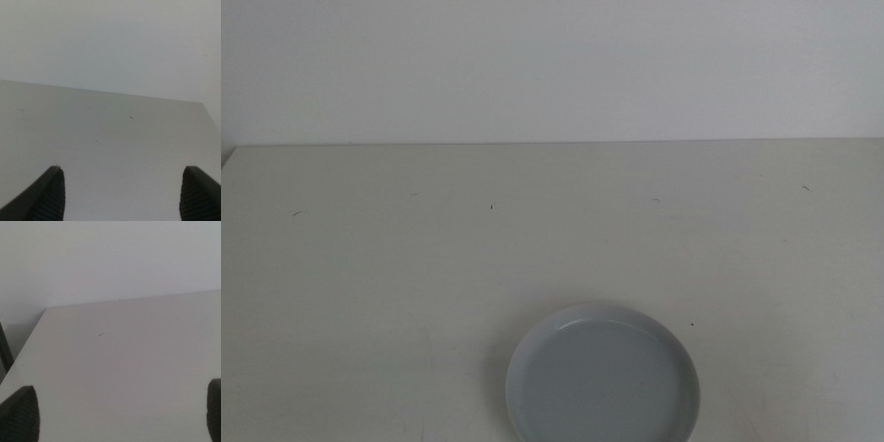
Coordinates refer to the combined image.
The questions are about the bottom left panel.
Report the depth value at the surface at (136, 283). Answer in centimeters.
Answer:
Depth: 63.1 cm.
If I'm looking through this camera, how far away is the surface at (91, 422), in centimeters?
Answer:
The surface at (91, 422) sits about 33.0 cm away.
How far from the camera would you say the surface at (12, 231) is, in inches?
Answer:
Roughly 23.0 in from the viewpoint.
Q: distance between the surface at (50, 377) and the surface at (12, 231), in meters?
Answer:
About 0.342 m.
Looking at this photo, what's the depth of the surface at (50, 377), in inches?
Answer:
Approximately 16.6 in.
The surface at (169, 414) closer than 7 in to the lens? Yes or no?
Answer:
No.
